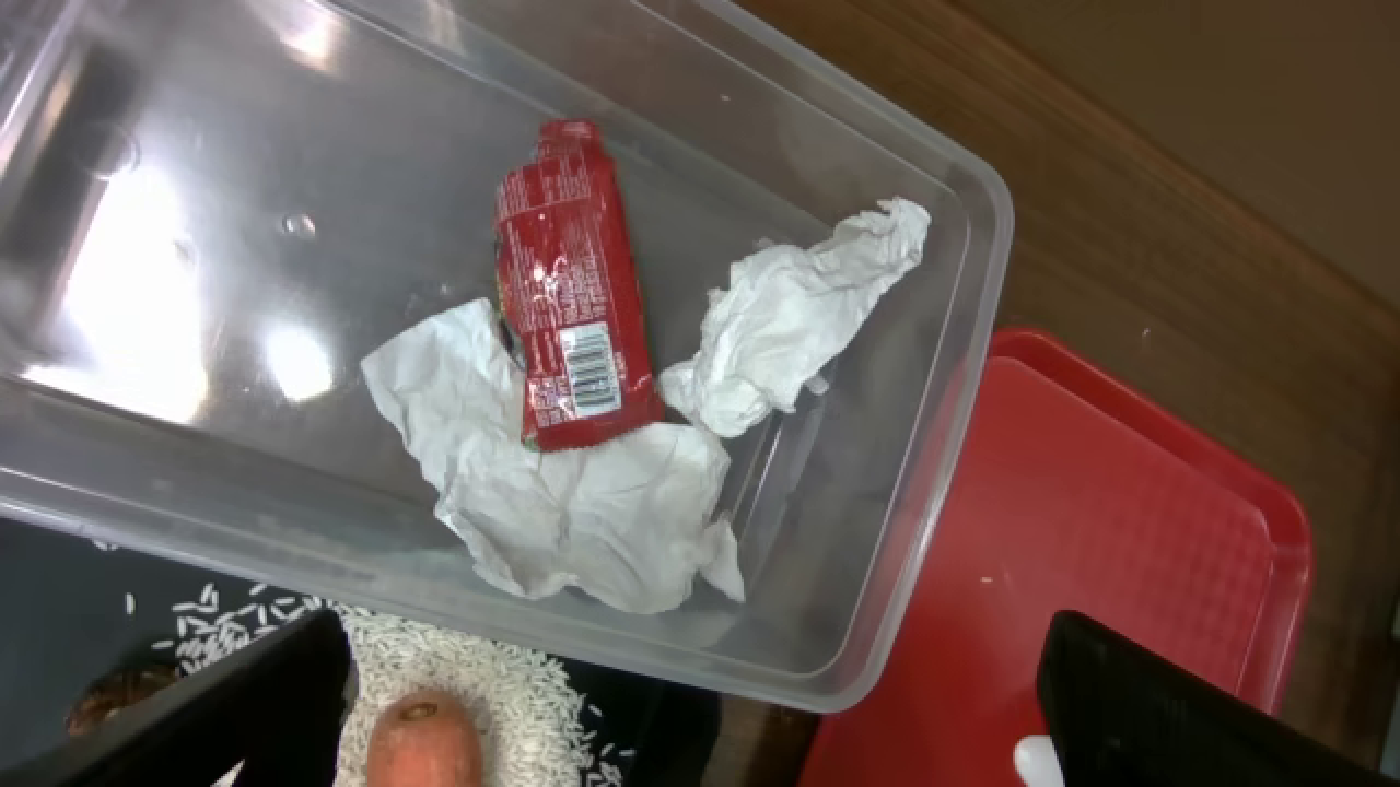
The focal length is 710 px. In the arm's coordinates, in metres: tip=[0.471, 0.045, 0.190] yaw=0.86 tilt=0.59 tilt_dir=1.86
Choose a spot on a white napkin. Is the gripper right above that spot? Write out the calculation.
White napkin: at (585, 517)
Where the gripper would land: (538, 507)
Gap right in the image ~ 0.017 m
Gap up in the image ~ -0.005 m
Image right, in the arm's axes = (cos(yaw), sin(yaw)) = (cos(0.86), sin(0.86)) = (0.652, 0.758)
Image up, in the arm's axes = (-sin(yaw), cos(yaw)) = (-0.758, 0.652)
Move = gap right * image right + gap up * image up = 0.017 * (0.652, 0.758) + (-0.005) * (-0.758, 0.652) = (0.015, 0.010) m
Target = tip + move = (0.471, 0.045) + (0.015, 0.010) = (0.486, 0.055) m
Distance to move = sqrt(0.015**2 + 0.010**2) = 0.018 m
Lined up (within 0.02 m)? 0.018 < 0.02, so yes
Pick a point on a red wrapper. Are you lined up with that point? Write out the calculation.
Red wrapper: at (565, 274)
Where the gripper would land: (538, 507)
Gap right in the image ~ 0.008 m
Gap up in the image ~ 0.082 m
Image right, in the arm's axes = (cos(yaw), sin(yaw)) = (cos(0.86), sin(0.86)) = (0.652, 0.758)
Image up, in the arm's axes = (-sin(yaw), cos(yaw)) = (-0.758, 0.652)
Move = gap right * image right + gap up * image up = 0.008 * (0.652, 0.758) + 0.082 * (-0.758, 0.652) = (-0.057, 0.060) m
Target = tip + move = (0.471, 0.045) + (-0.057, 0.060) = (0.414, 0.105) m
Distance to move = sqrt((-0.057)**2 + 0.060**2) = 0.083 m
Lined up (within 0.02 m)? 0.083 >= 0.02, so no
